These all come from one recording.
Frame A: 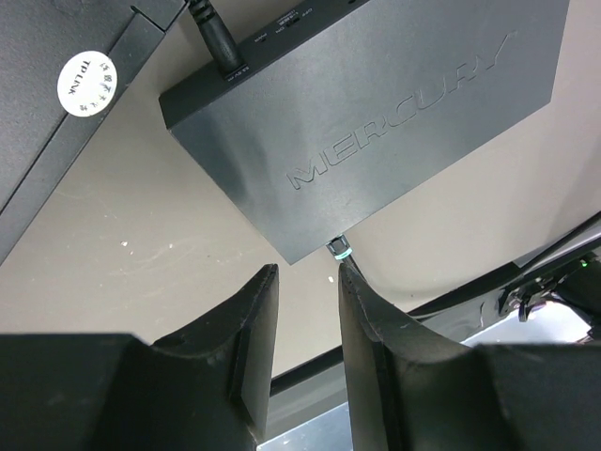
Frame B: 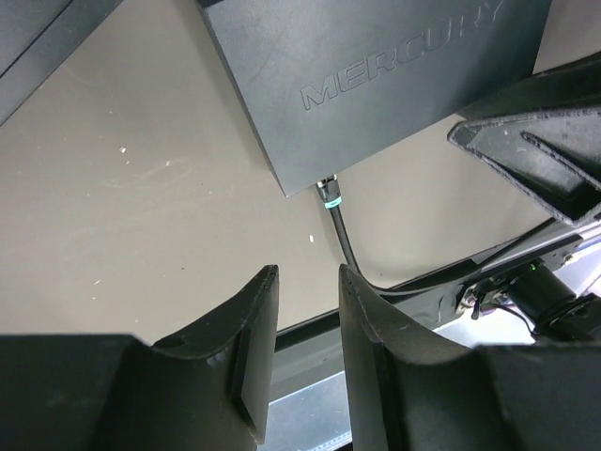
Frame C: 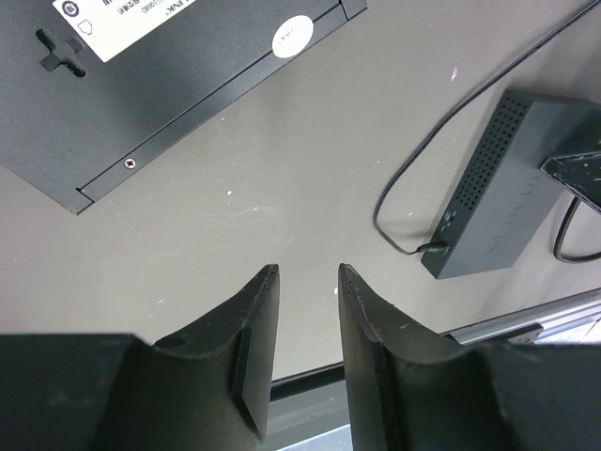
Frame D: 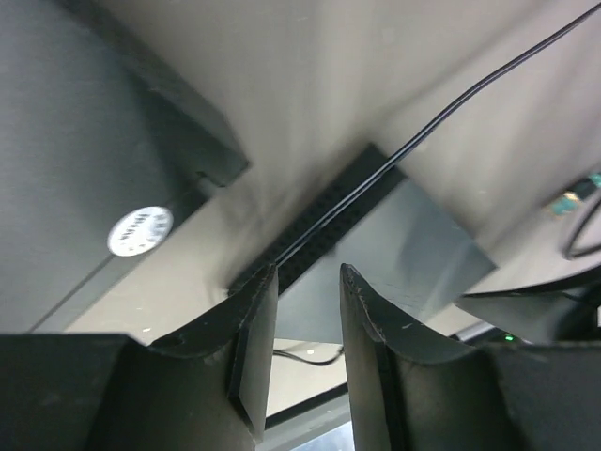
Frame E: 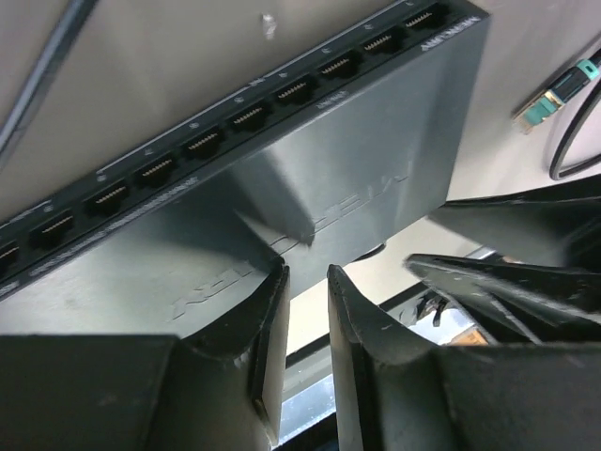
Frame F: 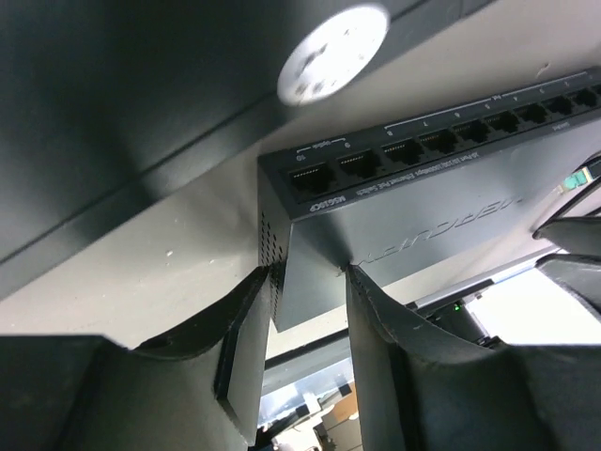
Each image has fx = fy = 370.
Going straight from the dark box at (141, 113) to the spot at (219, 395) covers 2 inches.
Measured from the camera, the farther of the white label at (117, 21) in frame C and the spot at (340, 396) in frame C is the spot at (340, 396) in frame C.
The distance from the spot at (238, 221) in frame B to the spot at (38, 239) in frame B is 4 inches.
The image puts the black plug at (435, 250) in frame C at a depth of 12 inches.
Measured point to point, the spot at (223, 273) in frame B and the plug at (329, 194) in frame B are 4 inches apart.
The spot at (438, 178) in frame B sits 11 inches from the camera.
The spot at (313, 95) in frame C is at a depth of 8 inches.
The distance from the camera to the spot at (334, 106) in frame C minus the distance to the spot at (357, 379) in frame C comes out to 5 inches.
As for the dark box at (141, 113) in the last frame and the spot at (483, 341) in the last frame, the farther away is the spot at (483, 341) in the last frame.
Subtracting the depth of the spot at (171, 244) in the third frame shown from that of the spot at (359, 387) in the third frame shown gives -6 inches.
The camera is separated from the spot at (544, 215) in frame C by 13 inches.
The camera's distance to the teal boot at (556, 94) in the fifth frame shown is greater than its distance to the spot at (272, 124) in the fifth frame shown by 4 inches.
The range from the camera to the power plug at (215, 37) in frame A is 4 inches.
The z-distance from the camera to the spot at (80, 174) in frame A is 6 inches.
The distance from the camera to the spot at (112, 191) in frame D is 4 inches.
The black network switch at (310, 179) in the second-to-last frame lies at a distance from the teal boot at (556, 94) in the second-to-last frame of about 7 inches.
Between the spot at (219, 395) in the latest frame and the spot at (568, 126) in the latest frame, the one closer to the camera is the spot at (219, 395) in the latest frame.
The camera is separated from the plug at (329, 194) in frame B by 9 inches.
